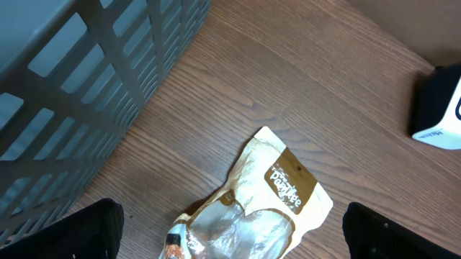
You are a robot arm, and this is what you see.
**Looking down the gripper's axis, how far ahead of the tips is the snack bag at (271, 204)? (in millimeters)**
Looks like 152 millimeters.

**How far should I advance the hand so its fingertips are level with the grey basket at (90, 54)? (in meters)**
Still 0.043 meters.

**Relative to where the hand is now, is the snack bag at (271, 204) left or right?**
Easy: right.

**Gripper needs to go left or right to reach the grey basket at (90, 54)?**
Left!

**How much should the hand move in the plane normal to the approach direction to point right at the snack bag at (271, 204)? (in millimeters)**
It's 51 millimeters to the right and 142 millimeters down in the gripper's frame.

